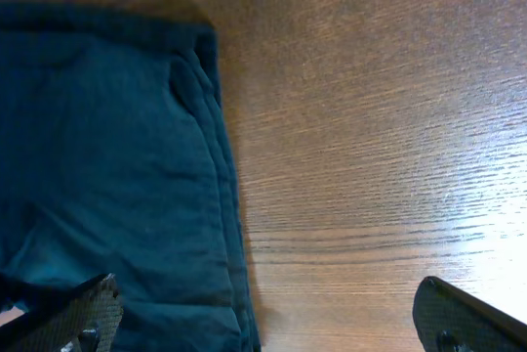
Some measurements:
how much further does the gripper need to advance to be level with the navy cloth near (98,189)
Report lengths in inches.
Approximately 5.2 in.

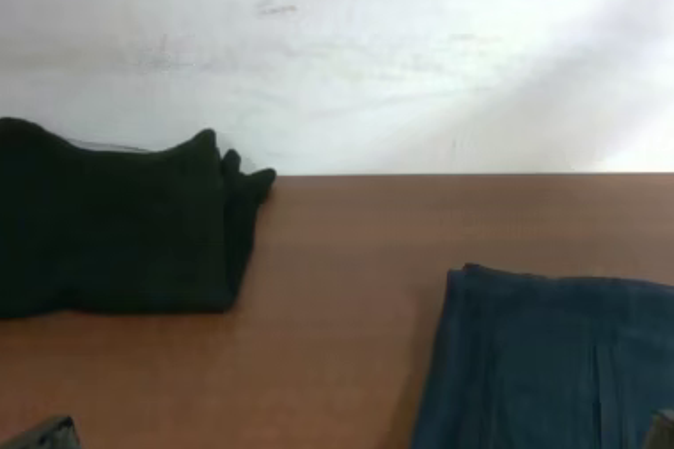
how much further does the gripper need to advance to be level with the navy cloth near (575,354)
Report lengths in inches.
Approximately 9.3 in.

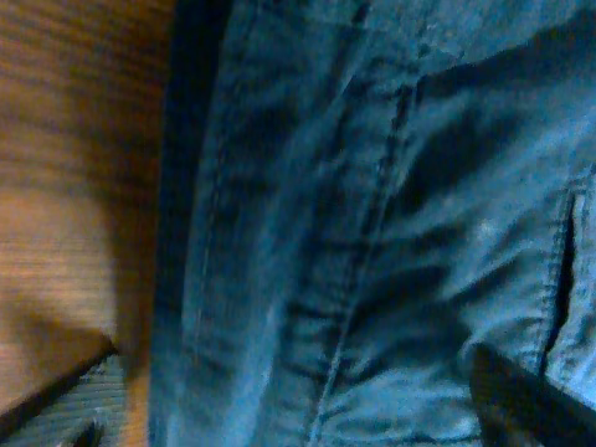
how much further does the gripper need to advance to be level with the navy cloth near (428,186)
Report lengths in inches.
Approximately 1.1 in.

